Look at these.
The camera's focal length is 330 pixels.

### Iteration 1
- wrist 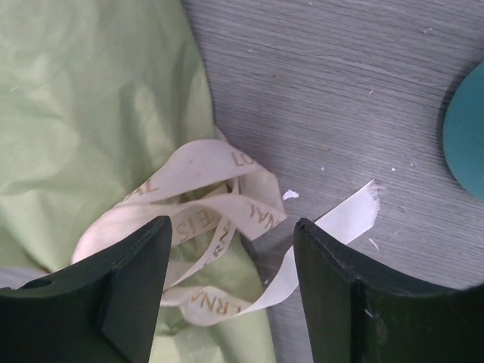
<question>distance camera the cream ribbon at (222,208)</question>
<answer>Roughly 0.172 metres</answer>
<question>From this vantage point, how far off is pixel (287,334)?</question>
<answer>Roughly 0.231 metres</answer>

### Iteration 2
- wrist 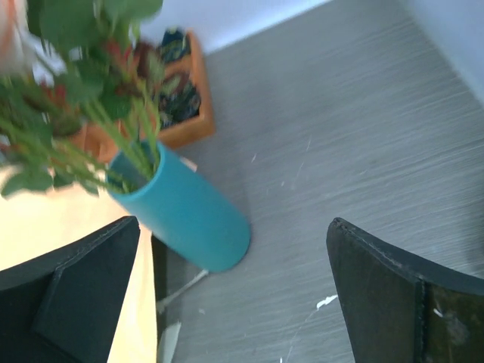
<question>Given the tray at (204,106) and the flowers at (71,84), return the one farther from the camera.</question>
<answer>The tray</answer>
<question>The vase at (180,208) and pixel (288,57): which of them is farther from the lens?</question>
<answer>Pixel (288,57)</answer>
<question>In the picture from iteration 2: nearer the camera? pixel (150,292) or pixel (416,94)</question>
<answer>Pixel (150,292)</answer>
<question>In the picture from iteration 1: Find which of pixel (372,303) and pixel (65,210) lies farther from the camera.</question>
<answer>Pixel (65,210)</answer>
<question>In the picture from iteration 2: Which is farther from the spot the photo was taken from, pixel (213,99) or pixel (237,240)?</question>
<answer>Pixel (213,99)</answer>
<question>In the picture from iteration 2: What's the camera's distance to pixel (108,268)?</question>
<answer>Roughly 0.115 metres</answer>
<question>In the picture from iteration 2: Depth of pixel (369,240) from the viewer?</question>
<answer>Roughly 0.111 metres</answer>
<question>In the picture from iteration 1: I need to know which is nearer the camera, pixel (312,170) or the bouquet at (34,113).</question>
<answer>The bouquet at (34,113)</answer>
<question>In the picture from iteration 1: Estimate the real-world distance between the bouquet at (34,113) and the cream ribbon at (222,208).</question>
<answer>Roughly 0.095 metres</answer>
